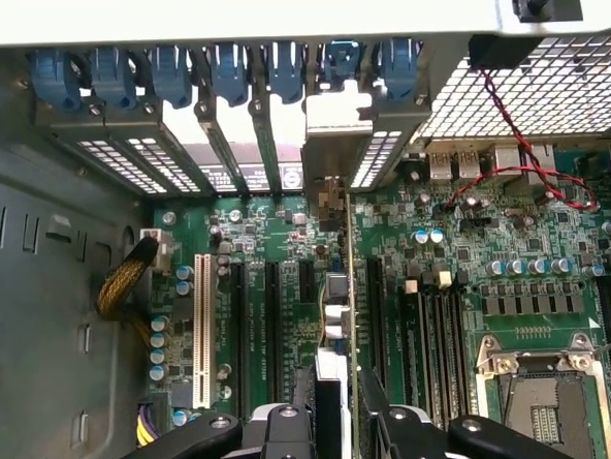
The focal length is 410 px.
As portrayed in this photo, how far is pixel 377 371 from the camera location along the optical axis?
0.781ft

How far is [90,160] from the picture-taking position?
18.3 cm

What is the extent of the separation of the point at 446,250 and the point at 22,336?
0.22m

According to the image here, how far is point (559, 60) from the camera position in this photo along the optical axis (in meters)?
0.16

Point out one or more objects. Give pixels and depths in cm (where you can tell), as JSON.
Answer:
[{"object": "motherboard", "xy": [488, 254], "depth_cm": 25.3}, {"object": "gpu", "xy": [351, 305]}]

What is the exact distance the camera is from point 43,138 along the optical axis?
0.16 m

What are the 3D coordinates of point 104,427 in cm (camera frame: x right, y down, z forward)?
(-10.0, 9.8, 19.9)

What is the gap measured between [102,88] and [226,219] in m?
0.12

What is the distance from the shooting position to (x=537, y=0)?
0.367ft

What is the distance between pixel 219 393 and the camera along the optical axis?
9.23 inches

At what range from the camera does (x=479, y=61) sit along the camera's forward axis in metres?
0.13

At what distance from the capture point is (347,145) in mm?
168

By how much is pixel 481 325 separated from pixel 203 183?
0.18 meters

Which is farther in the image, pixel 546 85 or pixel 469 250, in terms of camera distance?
pixel 469 250

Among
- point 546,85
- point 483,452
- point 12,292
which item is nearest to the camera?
point 483,452

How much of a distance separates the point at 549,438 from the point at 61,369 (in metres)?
0.26

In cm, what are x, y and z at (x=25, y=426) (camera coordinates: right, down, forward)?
(-10.0, 7.0, 14.2)

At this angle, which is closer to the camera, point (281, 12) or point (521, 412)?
point (281, 12)
